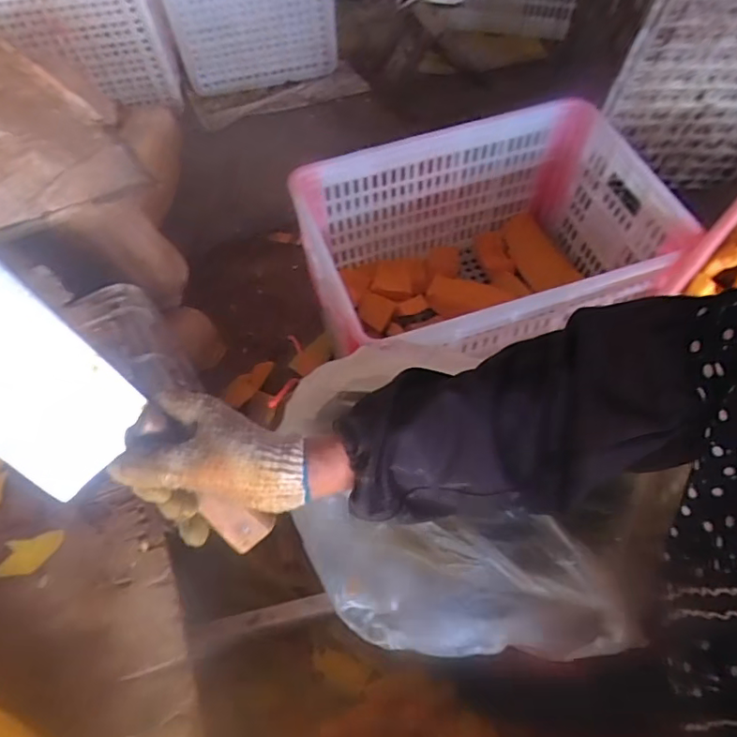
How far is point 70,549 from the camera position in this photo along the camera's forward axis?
0.540 metres

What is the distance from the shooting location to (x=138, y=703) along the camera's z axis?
480 millimetres

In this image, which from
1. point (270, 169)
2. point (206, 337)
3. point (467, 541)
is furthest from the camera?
point (270, 169)

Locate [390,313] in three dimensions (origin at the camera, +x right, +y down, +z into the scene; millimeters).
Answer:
(39, -97, 1005)

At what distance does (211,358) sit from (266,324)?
12.4 cm

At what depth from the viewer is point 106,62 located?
1.155 m

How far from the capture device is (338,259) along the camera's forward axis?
3.546ft

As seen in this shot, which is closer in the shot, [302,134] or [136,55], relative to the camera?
[136,55]

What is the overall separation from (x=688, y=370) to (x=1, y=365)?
405 mm

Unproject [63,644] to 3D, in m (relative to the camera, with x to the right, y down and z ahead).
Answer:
(-0.270, 0.244, 0.501)

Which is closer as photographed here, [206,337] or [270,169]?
[206,337]

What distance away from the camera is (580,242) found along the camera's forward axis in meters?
1.106

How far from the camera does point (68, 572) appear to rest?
1.741ft

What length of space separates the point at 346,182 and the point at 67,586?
2.234ft

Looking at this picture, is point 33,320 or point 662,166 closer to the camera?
point 33,320

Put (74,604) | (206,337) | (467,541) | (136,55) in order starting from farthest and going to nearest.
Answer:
1. (136,55)
2. (206,337)
3. (74,604)
4. (467,541)

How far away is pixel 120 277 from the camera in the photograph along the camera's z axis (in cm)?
88.8

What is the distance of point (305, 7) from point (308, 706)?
136.3 cm

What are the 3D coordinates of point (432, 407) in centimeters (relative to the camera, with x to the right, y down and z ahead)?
(4.4, 2.6, 38.5)

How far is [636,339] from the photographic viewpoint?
34.1cm

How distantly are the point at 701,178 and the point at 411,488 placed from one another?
1.202m

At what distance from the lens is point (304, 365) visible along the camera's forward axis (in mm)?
1060

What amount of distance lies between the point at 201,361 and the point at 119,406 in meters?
0.663
